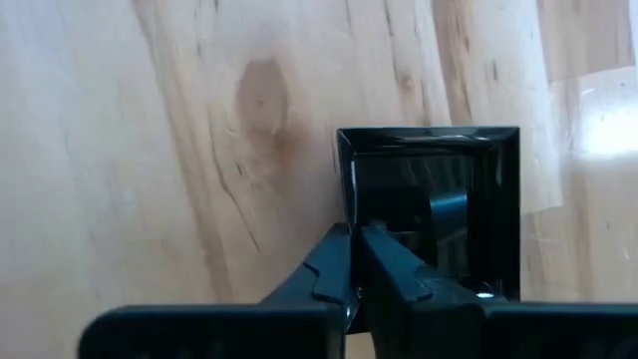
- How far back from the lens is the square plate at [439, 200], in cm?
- 10.9 cm
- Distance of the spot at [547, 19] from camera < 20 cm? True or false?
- True
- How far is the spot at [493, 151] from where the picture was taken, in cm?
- 10.7 cm
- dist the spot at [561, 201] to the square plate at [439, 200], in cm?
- 5.9 cm
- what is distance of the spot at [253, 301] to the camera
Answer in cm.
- 10.6 cm
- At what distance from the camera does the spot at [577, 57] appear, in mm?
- 126 mm
